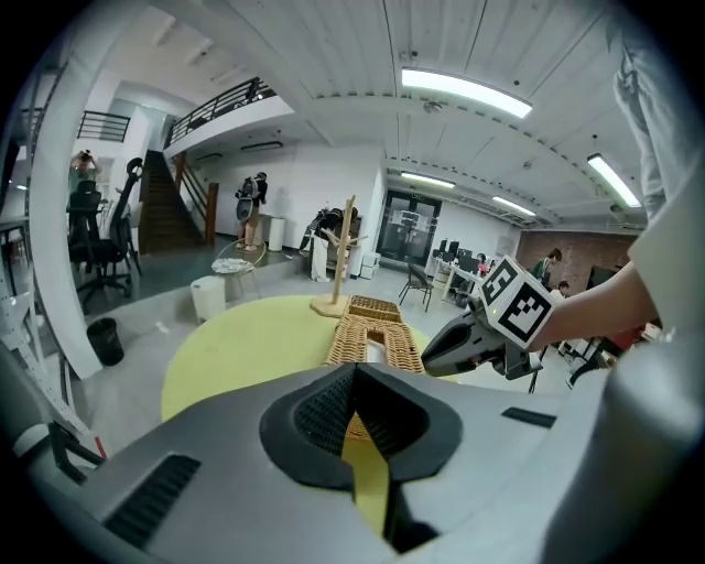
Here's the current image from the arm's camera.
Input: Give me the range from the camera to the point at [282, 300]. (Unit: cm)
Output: The point at [282, 300] sits about 51.9 cm away.
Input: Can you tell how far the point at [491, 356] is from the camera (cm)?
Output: Somewhere near 16.6 cm.
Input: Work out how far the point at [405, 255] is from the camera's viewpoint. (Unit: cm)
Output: The point at [405, 255] sits about 487.0 cm away.
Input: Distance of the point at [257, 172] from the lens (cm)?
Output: 309.7 cm from the camera.
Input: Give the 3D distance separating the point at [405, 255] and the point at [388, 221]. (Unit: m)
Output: Just about 1.127 m.
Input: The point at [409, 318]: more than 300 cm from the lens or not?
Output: No
